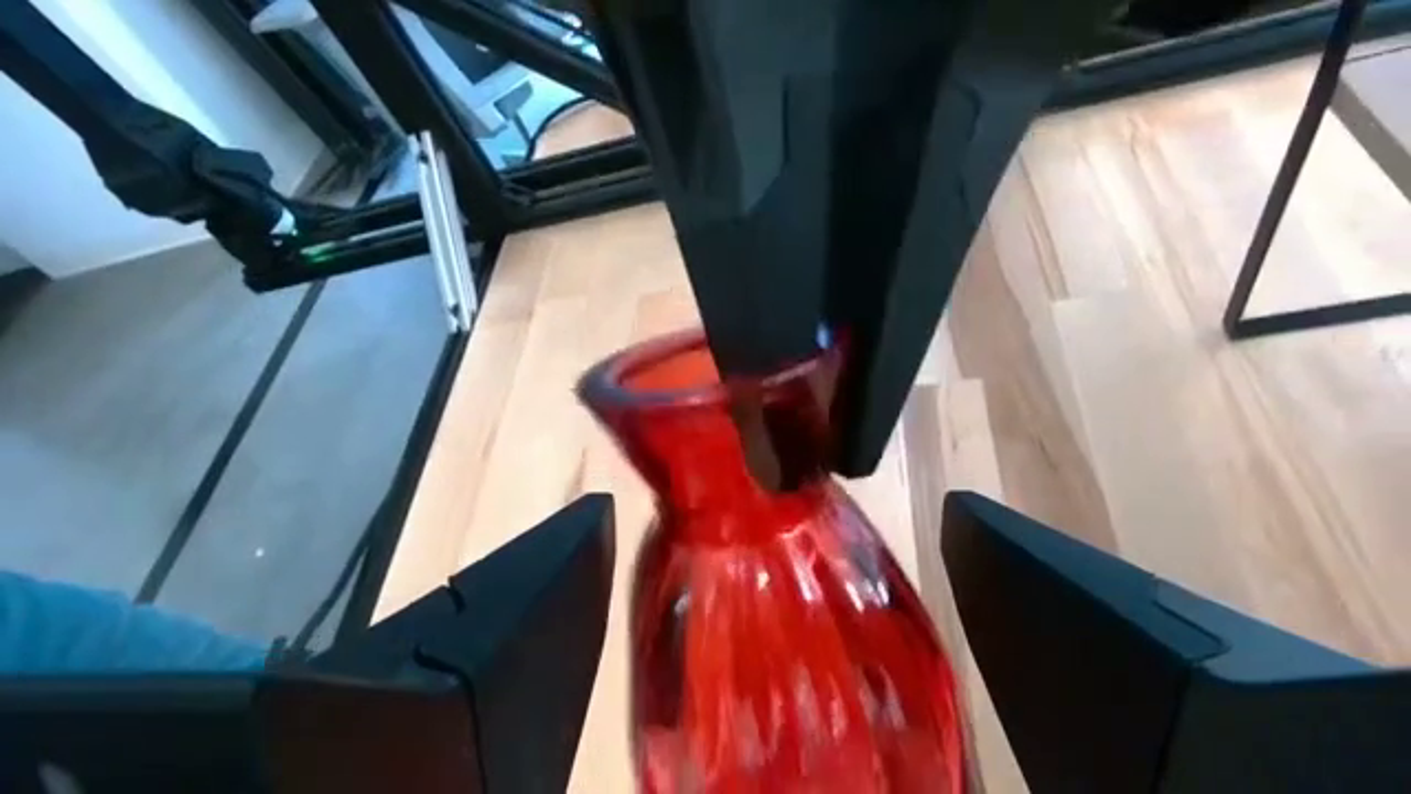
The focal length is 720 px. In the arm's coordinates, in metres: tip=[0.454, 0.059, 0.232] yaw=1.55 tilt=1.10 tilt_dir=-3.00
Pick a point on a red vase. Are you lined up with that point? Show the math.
Red vase: at (790, 669)
Where the gripper would land if lowered straight down: (791, 519)
Gap right in the image ≈ 0.001 m
Gap up in the image ≈ -0.026 m
Image right, in the arm's axes = (cos(yaw), sin(yaw)) = (cos(1.55), sin(1.55)) = (0.021, 1.000)
Image up, in the arm's axes = (-sin(yaw), cos(yaw)) = (-1.000, 0.021)
Move = gap right × image right + gap up × image up = 0.001 × (0.021, 1.000) + (-0.026) × (-1.000, 0.021) = (0.026, 0.000) m
Target = tip + move = (0.454, 0.059) + (0.026, 0.000) = (0.480, 0.059) m
Length of the move = √(0.026² + 0.000²) = 0.026 m
Lined up (within 0.02 m)? 0.026 ≥ 0.02, so no
